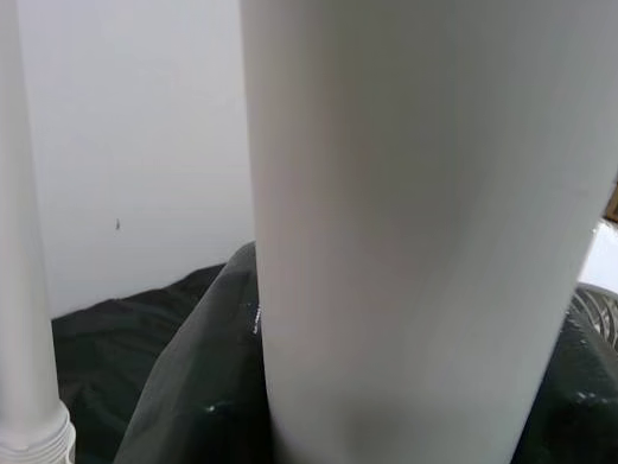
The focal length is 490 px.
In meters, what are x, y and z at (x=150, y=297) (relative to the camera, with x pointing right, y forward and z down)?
(-0.200, 0.611, 0.082)

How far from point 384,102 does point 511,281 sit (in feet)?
0.085

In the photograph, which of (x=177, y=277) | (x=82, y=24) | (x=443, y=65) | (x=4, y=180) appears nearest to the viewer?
(x=443, y=65)

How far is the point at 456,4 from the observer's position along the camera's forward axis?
41 mm

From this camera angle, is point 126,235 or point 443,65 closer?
point 443,65

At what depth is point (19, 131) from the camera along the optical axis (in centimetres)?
27.6

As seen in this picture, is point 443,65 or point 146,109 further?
point 146,109

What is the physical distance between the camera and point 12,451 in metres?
0.321

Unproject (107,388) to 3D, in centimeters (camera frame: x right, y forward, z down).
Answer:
(-20.9, 50.5, 16.2)

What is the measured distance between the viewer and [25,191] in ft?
0.953

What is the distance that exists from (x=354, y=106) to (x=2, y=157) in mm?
292

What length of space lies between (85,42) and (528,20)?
20.39 inches

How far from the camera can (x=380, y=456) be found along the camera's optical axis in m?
0.056

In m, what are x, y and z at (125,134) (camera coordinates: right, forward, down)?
(-0.202, 0.527, -0.107)

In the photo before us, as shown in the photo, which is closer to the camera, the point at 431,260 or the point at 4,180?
the point at 431,260

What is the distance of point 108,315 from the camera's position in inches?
22.19

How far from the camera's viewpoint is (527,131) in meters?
0.046

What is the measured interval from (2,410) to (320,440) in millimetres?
342

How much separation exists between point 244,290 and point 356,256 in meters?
0.025

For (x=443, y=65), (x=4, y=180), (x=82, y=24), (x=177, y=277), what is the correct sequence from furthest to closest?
(x=177, y=277)
(x=82, y=24)
(x=4, y=180)
(x=443, y=65)

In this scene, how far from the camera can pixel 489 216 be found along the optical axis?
0.050 metres

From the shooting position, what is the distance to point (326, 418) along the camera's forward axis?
0.183 ft
